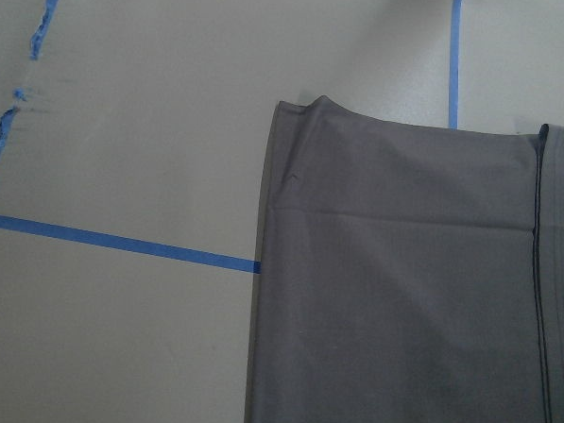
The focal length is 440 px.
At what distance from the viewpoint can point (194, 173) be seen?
1.236ft

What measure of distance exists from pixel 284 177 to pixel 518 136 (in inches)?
9.96

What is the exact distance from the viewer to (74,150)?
362 mm

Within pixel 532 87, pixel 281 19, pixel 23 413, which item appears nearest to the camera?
pixel 23 413

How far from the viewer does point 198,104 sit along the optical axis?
0.396 metres

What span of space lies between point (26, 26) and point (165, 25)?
0.120m

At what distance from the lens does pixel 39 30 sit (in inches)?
15.16

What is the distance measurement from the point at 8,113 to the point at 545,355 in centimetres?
50.5

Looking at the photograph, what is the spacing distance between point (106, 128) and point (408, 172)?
27.5 centimetres

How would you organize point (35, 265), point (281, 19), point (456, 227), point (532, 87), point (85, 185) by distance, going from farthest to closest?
point (532, 87) > point (281, 19) > point (456, 227) > point (85, 185) > point (35, 265)

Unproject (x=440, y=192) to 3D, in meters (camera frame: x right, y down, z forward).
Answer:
(0.150, -0.018, 0.417)

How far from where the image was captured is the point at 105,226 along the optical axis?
0.350m

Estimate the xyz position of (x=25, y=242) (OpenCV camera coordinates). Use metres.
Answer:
(-0.197, 0.024, 0.336)

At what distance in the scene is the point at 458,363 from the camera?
0.372 metres

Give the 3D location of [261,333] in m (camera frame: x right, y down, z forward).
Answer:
(-0.016, 0.097, 0.348)

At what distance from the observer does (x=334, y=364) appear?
35.3 centimetres

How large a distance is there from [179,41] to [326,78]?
0.143m

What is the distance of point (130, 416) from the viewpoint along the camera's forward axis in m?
0.317

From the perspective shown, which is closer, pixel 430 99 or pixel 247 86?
pixel 247 86

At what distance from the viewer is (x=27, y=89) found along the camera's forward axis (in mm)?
369

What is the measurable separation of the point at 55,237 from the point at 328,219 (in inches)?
8.75

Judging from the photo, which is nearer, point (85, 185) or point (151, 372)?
point (151, 372)

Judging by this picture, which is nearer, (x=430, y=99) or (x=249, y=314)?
(x=249, y=314)
